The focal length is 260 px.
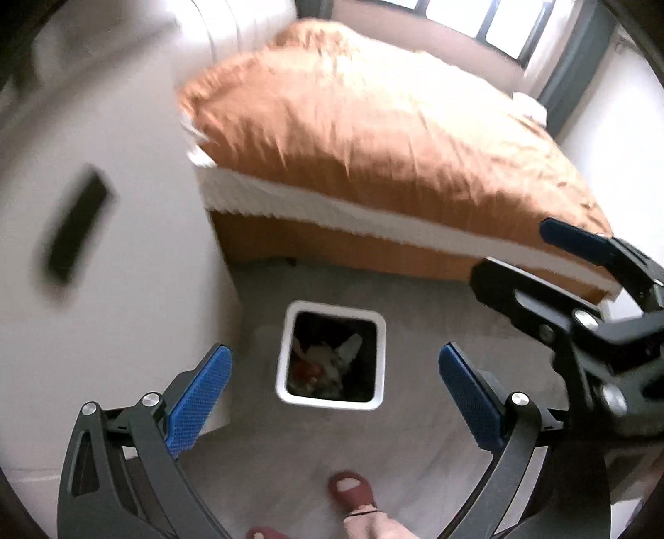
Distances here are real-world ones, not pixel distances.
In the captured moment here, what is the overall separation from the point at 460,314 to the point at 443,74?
134.4 cm

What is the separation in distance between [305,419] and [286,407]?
2.62 inches

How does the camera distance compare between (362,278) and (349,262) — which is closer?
(349,262)

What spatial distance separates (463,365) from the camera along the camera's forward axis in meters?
0.087

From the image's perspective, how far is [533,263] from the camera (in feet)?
2.038

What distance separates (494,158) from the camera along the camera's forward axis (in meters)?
0.581

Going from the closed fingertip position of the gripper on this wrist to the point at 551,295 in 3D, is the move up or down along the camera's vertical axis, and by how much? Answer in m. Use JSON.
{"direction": "up", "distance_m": 0.029}

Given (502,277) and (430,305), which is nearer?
(502,277)

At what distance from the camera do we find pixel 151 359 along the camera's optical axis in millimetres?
211

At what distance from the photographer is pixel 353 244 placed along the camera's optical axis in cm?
63.8

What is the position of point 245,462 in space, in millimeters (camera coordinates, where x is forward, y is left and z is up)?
(576, 256, -546)

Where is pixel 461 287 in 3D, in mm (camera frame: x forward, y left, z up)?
(981, -544, -46)

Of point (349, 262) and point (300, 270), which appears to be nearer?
point (349, 262)

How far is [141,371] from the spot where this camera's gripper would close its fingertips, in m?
0.203

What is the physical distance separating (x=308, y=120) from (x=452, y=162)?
1.115ft

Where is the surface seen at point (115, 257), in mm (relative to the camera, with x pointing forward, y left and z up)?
(145, 168, 15)

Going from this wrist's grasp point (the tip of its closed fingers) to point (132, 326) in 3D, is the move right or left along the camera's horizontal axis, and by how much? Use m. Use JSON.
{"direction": "left", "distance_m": 0.180}

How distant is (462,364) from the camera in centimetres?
8.8

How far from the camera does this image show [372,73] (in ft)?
2.354

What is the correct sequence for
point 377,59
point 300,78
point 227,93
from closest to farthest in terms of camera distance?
point 227,93
point 300,78
point 377,59

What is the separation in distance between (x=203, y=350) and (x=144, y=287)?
0.731 feet

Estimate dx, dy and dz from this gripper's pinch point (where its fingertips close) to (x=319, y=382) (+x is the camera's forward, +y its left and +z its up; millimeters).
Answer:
(543, 34, -260)

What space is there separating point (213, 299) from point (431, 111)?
0.790 meters

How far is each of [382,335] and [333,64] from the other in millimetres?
928

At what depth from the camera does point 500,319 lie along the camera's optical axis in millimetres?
949

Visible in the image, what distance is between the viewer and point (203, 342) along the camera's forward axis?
14.90 inches

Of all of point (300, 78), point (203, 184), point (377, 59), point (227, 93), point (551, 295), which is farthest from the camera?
point (377, 59)
